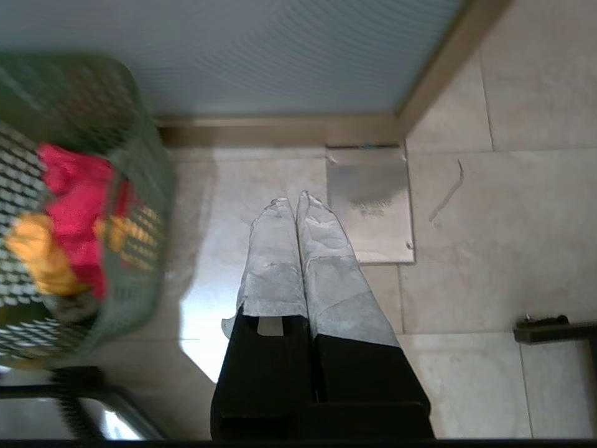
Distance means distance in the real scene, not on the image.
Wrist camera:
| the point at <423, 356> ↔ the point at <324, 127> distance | 44.7 cm |
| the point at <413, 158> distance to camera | 78.4 cm |
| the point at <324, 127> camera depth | 70.7 cm |
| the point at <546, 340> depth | 65.7 cm |
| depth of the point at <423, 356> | 74.5 cm |
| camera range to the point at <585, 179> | 81.6 cm |
